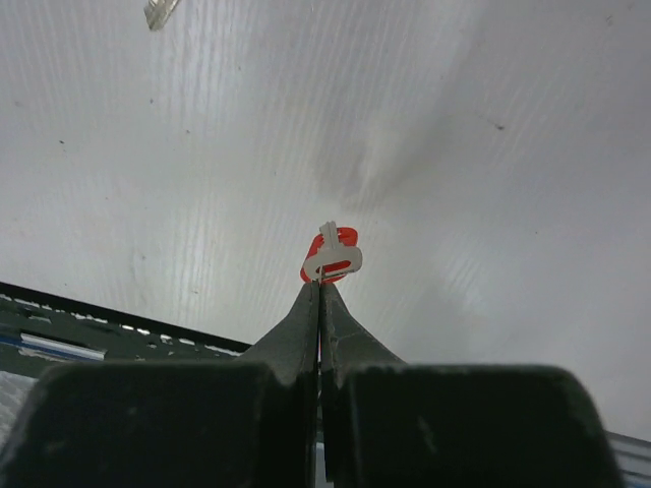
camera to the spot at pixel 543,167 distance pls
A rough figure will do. Approximately 7 inches.
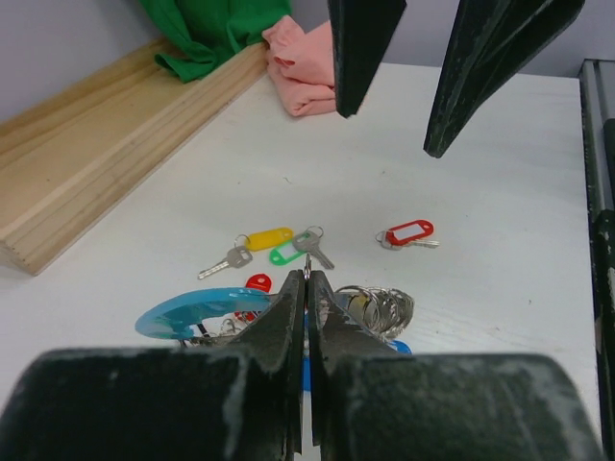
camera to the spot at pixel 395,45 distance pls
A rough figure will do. Approximately 26 inches.
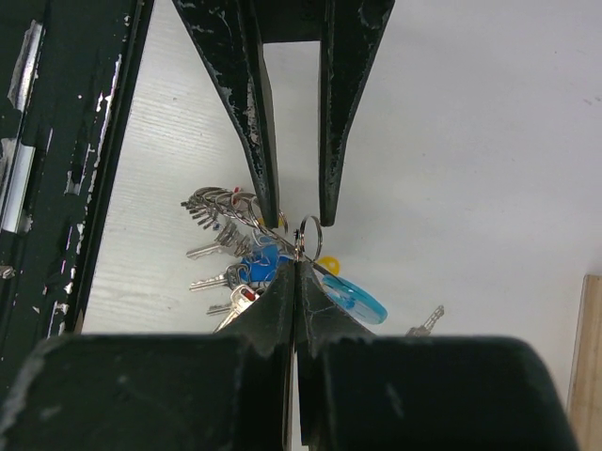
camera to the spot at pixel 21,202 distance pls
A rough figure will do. Approximately 11 inches.
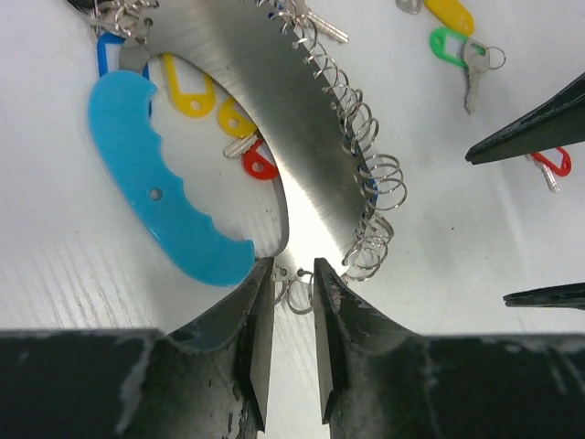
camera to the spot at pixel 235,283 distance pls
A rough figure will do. Approximately 7 inches.
